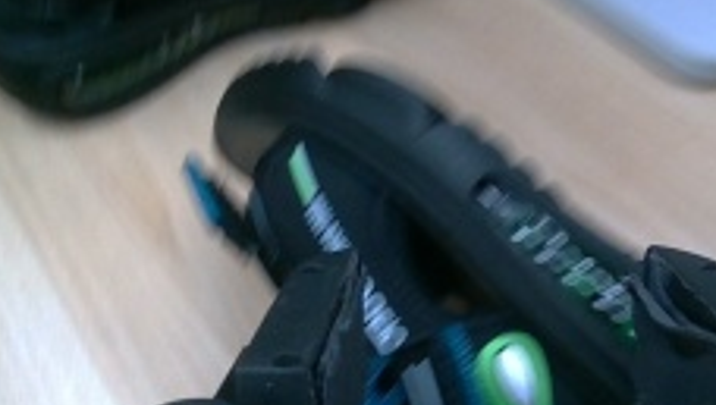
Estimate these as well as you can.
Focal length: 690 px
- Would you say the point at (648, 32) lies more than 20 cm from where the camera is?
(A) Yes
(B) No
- (A)
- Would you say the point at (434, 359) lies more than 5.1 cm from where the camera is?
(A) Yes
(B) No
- (A)
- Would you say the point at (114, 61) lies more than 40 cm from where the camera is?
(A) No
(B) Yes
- (A)
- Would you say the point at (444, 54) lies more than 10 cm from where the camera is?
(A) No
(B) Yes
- (B)
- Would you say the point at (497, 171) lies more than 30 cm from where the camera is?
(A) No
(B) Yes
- (A)
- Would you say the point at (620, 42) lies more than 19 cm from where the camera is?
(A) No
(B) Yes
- (B)
